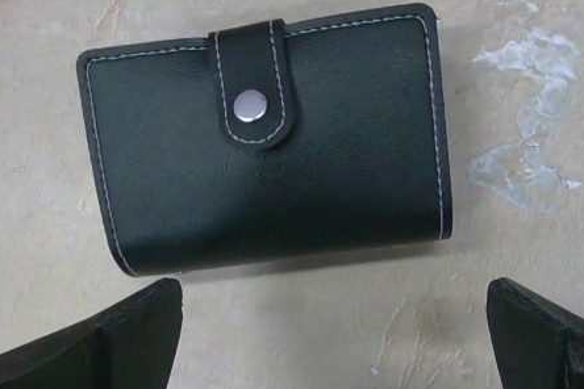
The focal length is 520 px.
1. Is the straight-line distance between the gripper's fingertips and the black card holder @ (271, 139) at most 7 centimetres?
yes
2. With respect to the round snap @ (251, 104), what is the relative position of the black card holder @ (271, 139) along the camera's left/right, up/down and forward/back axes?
right by 0.5 centimetres / down by 1.0 centimetres / back by 0.0 centimetres
